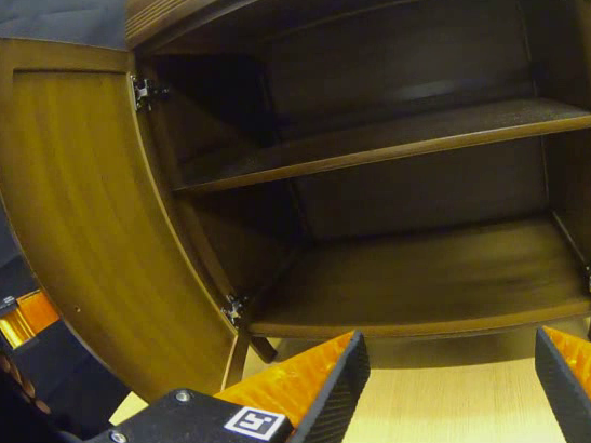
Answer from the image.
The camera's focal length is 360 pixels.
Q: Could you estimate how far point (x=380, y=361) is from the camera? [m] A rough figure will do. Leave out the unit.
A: 0.52
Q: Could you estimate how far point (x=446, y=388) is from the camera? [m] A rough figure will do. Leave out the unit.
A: 0.41
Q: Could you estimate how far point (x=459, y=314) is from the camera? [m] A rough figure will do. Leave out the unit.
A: 0.41
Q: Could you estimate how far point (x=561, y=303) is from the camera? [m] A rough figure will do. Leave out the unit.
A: 0.33
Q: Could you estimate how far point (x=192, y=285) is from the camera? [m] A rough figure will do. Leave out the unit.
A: 0.48
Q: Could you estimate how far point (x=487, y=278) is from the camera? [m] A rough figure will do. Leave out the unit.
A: 0.46
